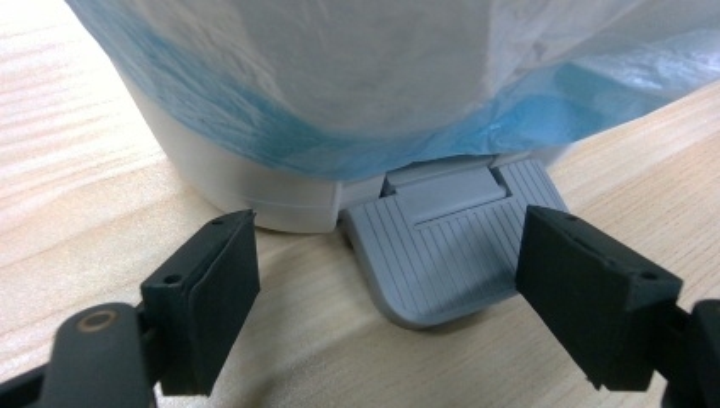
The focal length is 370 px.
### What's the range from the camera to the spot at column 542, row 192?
11 cm

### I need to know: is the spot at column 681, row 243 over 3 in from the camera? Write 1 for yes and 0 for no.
1

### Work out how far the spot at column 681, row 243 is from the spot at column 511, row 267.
9 cm

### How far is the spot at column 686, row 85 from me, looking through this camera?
8 cm

